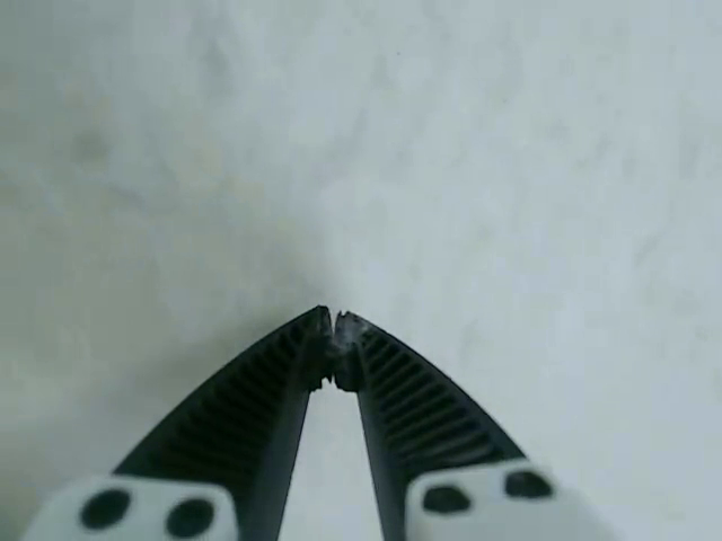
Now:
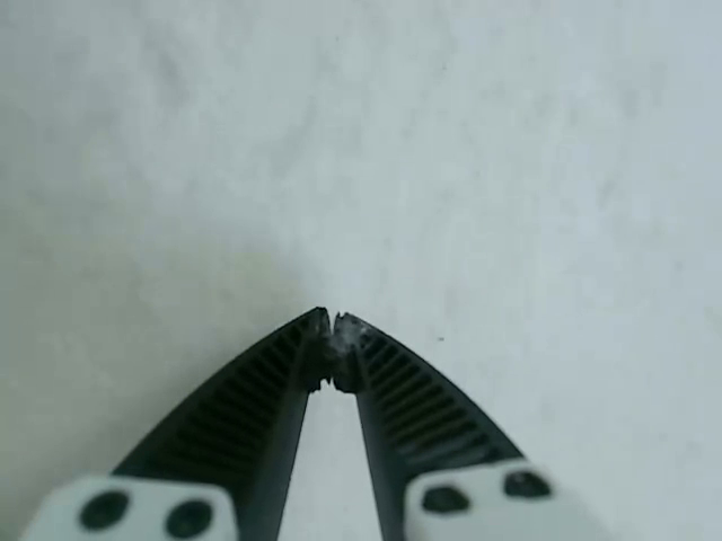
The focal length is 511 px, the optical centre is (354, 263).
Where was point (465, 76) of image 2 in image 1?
[522, 112]
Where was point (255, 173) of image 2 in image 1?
[291, 184]
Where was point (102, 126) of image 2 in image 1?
[140, 114]
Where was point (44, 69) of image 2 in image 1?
[87, 43]
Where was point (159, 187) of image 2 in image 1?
[191, 186]
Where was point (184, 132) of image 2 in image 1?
[224, 131]
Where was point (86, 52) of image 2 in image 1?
[133, 31]
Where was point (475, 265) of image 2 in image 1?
[497, 308]
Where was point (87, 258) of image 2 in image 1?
[107, 249]
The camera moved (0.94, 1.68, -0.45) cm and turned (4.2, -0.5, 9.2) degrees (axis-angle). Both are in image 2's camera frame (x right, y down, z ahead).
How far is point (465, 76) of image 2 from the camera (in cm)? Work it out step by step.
Match in image 1: (522, 112)
Lens distortion: small
With the camera's turn undone = (522, 112) rotated by (-4.2, 0.5, -9.2) degrees = (501, 127)
Disparity in y = 127 - 76 = 51 px
Pixels from centre = 127 - 263 = -136 px
Depth = (focal length · move down - pixels from centre · move ahead) / disparity = (511 · 1.68 - (-136) · (-0.45)) / 51 = (858.48 - 61.2) / 51 = 797.28 / 51 = 15.6 cm
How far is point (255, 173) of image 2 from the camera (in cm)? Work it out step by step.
Match in image 1: (291, 184)
Lens distortion: small
With the camera's turn undone = (291, 184) rotated by (-4.2, 0.5, -9.2) degrees = (287, 232)
Disparity in y = 232 - 173 = 59 px
Pixels from centre = 232 - 263 = -31 px
Depth = (focal length · move down - pixels from centre · move ahead) / disparity = (511 · 1.68 - (-31) · (-0.45)) / 59 = (858.48 - 13.95) / 59 = 844.53 / 59 = 14.3 cm
